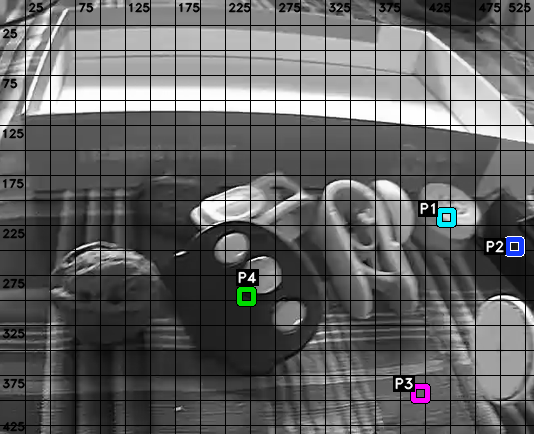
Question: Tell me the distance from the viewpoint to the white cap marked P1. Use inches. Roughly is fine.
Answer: 8

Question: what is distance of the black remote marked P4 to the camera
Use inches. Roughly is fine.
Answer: 6

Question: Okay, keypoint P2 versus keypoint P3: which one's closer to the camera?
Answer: keypoint P3

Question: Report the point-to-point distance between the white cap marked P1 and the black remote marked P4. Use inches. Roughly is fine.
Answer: 4

